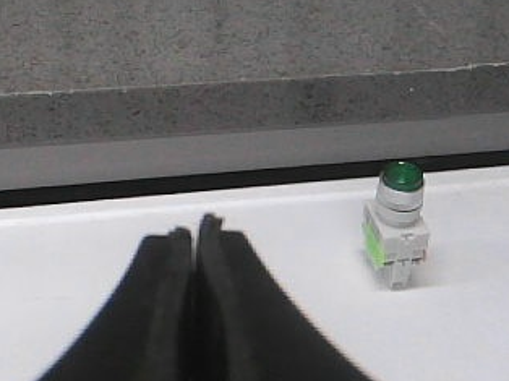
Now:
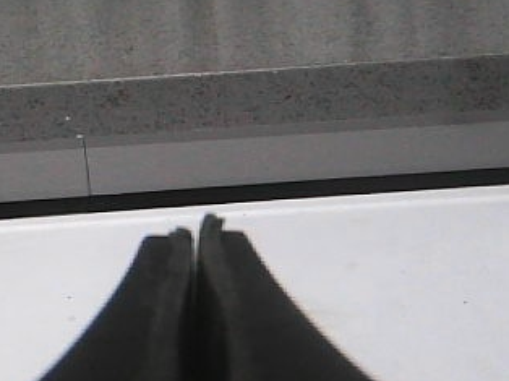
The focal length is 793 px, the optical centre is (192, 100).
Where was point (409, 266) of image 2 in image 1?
hidden
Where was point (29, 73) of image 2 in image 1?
out of view
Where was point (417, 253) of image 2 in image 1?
hidden
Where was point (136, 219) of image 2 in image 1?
out of view
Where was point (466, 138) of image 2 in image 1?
[299, 143]
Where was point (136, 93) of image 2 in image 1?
out of view
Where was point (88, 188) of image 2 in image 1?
out of view
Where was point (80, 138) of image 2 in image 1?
out of view
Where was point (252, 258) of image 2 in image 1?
on the gripper
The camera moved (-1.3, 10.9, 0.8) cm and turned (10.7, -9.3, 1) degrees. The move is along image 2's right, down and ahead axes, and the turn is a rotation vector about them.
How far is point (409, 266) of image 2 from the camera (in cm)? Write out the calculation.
In image 1: hidden, so can't triangulate
Depth by eye ≈ 46.1 cm
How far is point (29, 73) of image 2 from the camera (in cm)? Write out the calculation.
In image 1: out of view, so can't triangulate
Depth by eye ≈ 52.8 cm
